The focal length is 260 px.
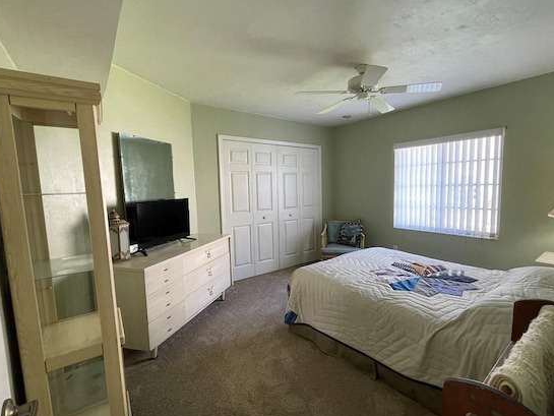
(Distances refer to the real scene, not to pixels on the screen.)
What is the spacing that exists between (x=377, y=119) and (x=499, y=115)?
165 centimetres

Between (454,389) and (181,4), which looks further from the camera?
(181,4)

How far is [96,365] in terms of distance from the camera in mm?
1297

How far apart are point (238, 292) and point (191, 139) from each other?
2148 millimetres

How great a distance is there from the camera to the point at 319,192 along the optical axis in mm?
4932

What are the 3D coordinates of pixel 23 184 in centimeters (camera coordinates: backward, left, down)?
(-112, 100, -9)

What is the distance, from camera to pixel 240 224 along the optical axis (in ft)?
13.2

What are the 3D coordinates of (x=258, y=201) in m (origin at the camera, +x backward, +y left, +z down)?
(-4.19, 0.27, -0.09)

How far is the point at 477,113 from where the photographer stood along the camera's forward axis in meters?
3.00

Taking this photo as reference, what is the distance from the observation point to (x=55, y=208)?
4.46 ft

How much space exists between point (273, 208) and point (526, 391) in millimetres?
3759

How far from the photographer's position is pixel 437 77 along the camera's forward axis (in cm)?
263

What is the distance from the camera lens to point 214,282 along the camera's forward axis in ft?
10.2

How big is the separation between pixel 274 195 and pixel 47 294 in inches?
131

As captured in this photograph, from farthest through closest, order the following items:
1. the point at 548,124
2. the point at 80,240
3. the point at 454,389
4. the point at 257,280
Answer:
the point at 257,280 > the point at 548,124 > the point at 80,240 > the point at 454,389

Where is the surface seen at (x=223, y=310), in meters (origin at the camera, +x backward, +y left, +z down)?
(-3.06, 0.61, 1.20)

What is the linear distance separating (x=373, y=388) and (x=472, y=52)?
2.82 m

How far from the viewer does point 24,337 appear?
1.07 metres

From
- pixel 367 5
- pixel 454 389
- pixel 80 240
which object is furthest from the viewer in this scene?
pixel 367 5

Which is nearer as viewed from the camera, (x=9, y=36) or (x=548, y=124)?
(x=9, y=36)

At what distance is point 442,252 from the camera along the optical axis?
3456 mm

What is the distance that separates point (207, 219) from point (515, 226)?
3832 mm

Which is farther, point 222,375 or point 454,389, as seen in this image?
point 222,375
